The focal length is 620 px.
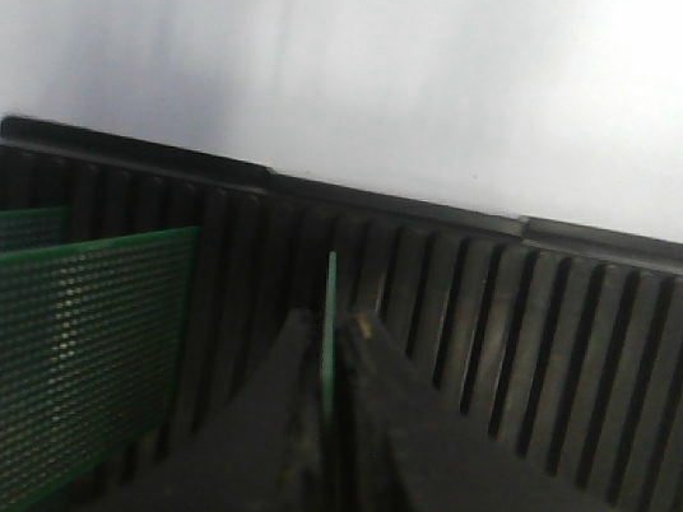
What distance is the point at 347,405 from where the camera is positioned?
0.100 m

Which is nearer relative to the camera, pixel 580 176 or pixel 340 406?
pixel 340 406

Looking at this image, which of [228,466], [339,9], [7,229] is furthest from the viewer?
[339,9]

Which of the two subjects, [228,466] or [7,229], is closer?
[228,466]

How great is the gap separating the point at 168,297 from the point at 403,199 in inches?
3.33

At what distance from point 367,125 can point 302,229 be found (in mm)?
52

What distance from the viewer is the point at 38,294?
13.3 centimetres

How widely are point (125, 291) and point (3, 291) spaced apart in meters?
0.036

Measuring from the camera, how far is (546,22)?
206 mm

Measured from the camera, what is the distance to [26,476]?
143 millimetres

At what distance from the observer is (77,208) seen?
182mm

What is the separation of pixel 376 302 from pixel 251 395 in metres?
0.097

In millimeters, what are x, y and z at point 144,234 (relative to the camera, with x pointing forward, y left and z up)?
(161, 51, 5)

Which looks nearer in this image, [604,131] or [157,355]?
[157,355]

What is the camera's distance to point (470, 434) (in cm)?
8.0

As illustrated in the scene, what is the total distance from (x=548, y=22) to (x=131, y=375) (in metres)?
0.170

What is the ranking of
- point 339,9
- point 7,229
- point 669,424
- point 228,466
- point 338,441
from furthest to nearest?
point 339,9
point 669,424
point 7,229
point 338,441
point 228,466

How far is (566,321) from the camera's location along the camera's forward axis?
182 mm

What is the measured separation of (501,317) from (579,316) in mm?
22

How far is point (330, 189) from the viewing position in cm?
21.2

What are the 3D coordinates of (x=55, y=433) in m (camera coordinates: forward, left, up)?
(0.148, 0.066, -0.041)

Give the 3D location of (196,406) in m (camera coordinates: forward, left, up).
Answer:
(0.193, 0.044, -0.045)

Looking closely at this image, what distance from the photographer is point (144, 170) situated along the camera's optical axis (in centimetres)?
19.1
